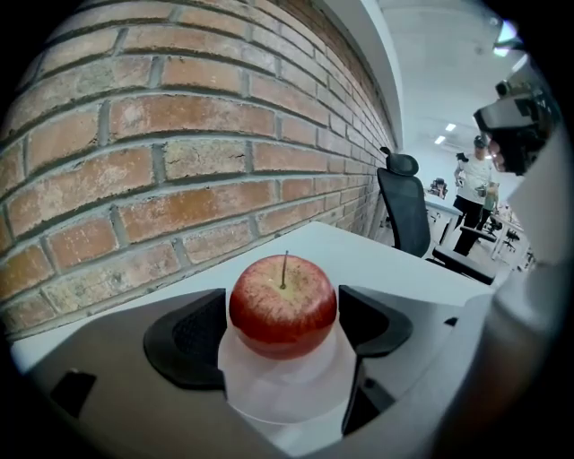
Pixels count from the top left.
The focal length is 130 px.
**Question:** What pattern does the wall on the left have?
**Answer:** It has rows of reddish-brown bricks separated by grey mortar lines.

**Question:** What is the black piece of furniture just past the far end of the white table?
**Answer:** An office chair

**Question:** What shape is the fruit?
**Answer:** The fruit is round, with a slight dip at the top around the stem.

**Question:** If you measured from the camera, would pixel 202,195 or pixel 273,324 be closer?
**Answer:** pixel 273,324

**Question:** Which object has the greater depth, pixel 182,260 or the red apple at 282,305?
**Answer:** pixel 182,260

